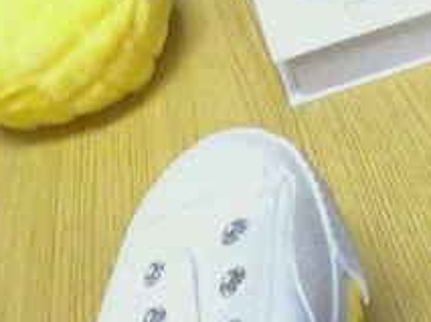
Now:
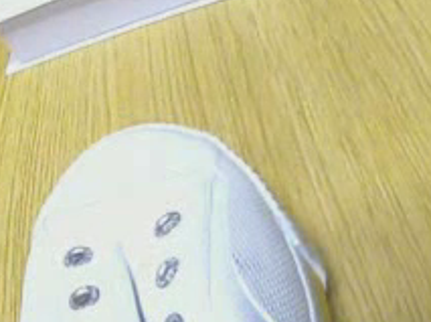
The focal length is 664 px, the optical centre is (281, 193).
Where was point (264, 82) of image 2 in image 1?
out of view
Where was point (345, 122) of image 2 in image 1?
out of view
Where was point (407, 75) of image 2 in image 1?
out of view
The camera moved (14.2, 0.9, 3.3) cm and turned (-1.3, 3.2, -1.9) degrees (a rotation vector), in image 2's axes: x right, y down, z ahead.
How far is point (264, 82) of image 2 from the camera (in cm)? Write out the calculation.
Same point in image 1: out of view, so can't triangulate
Depth ≈ 27.7 cm
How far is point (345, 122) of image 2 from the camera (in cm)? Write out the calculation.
Same point in image 1: out of view, so can't triangulate
Depth ≈ 24.7 cm
